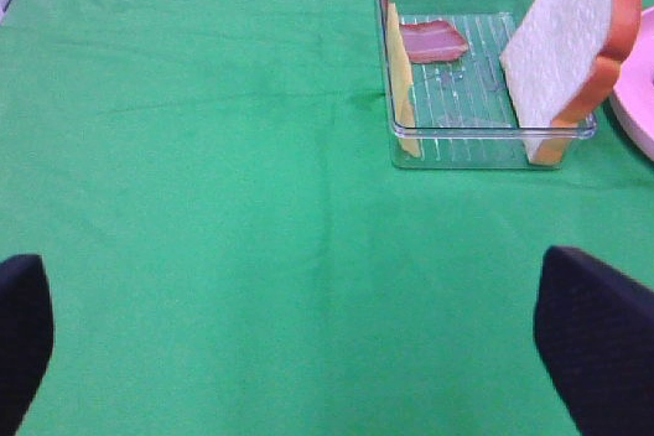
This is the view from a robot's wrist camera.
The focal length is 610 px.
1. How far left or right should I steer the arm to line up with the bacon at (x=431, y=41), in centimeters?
12.3 centimeters right
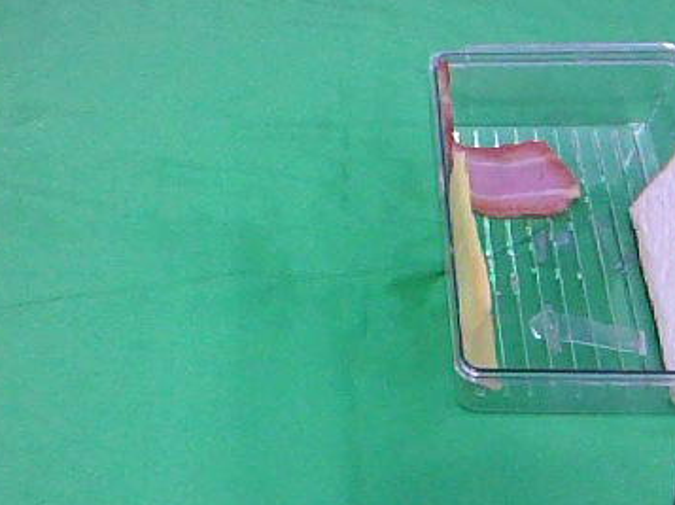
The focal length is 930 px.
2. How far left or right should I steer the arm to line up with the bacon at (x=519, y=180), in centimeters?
12.0 centimeters right
